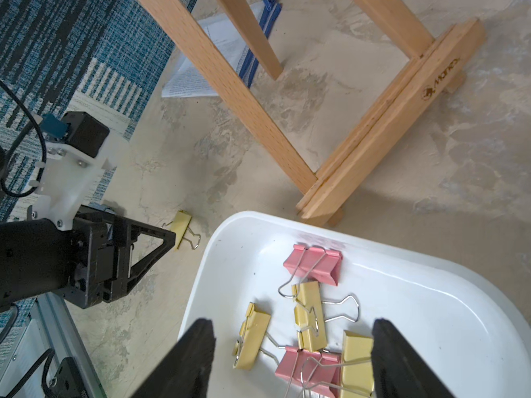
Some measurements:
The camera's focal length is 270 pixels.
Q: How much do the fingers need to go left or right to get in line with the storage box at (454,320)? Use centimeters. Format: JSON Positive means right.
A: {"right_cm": 11.8}
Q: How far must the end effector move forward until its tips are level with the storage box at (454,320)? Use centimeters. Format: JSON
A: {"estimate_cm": 7.4}
